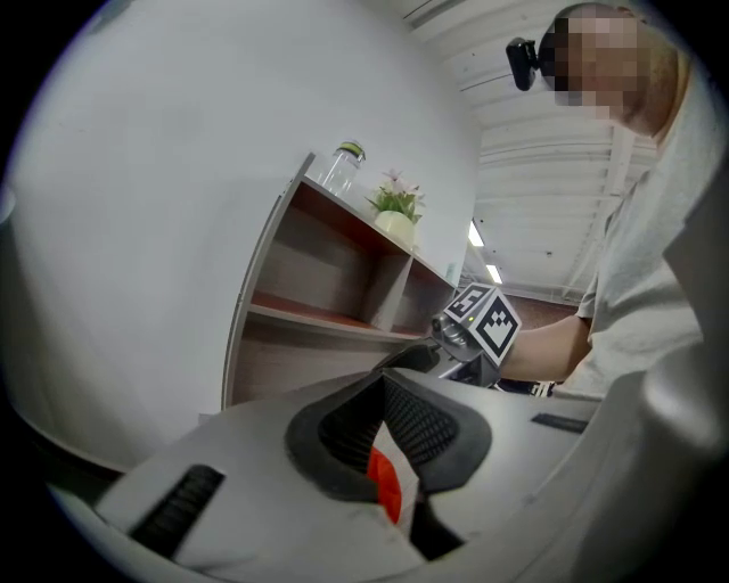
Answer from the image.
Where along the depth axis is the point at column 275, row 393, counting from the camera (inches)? 14.9 in
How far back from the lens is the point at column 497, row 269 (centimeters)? 344.9 cm
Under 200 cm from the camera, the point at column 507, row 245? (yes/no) no
